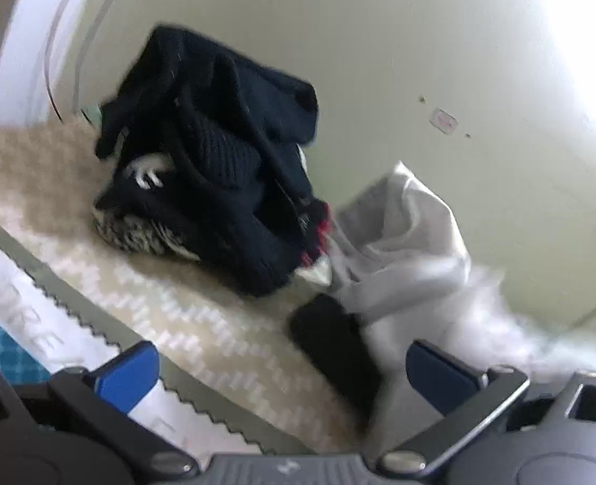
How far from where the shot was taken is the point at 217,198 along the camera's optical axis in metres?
0.256

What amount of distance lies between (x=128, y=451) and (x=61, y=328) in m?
0.145

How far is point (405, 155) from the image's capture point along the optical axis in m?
0.496

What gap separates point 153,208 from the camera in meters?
0.250

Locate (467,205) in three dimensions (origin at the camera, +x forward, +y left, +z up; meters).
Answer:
(0.501, -0.230, 0.051)

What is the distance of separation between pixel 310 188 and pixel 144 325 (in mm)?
241

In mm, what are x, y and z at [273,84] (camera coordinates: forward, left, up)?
(335, 22, 142)

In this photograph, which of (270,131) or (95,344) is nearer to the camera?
(95,344)

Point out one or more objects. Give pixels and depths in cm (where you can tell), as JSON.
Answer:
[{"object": "patterned bed cover", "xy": [183, 316], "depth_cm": 23.4}, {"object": "white T-shirt", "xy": [410, 249]}]

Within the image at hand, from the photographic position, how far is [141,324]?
0.208 m

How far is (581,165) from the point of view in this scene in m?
0.453

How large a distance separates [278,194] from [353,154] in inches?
8.20

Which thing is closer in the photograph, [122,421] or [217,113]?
[122,421]

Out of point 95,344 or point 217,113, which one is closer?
point 95,344

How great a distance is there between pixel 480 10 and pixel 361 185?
0.299 metres

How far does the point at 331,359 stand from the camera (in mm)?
249

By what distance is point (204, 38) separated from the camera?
0.903 feet

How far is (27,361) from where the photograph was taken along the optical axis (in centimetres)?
14.2
